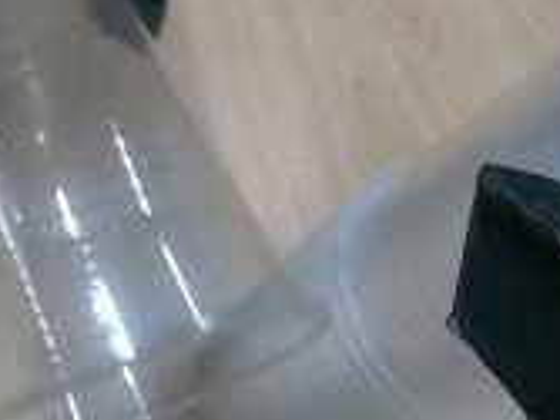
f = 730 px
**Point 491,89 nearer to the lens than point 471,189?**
No

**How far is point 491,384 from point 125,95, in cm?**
8.7 cm

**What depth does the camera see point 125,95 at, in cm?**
12.8 cm

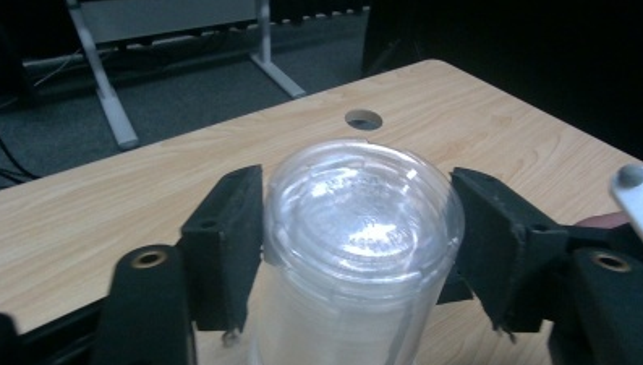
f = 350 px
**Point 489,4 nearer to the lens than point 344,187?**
No

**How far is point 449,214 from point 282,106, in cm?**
40.4 cm

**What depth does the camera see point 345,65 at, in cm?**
191.1 cm

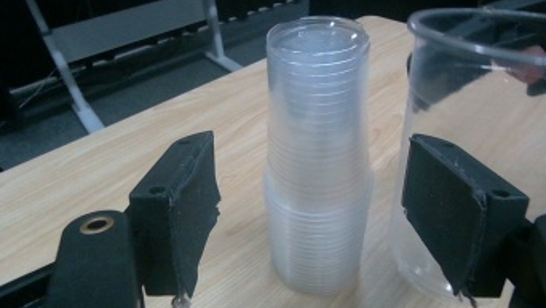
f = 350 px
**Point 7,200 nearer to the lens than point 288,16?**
Yes

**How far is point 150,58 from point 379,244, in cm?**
202.8 cm

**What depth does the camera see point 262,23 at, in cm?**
237.1 cm

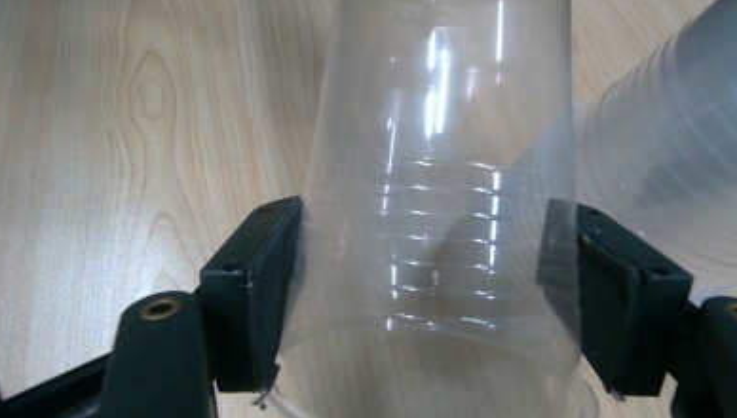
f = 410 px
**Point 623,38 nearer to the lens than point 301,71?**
No

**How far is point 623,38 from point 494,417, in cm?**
29.6 cm

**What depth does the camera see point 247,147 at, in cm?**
21.0 cm

